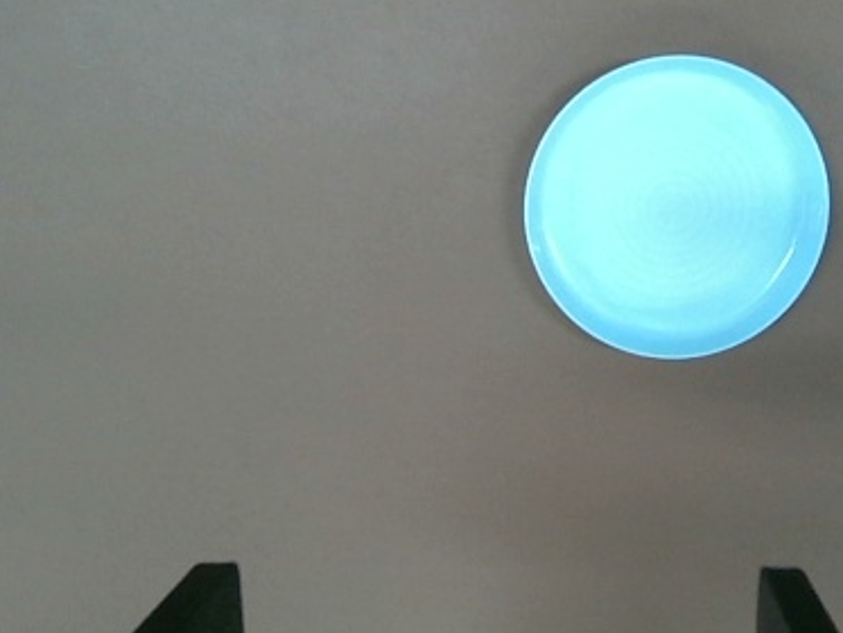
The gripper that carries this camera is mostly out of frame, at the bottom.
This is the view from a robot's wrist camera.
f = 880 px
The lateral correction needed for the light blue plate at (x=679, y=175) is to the right.
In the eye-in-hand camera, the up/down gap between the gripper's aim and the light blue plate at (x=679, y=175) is 10 cm up.
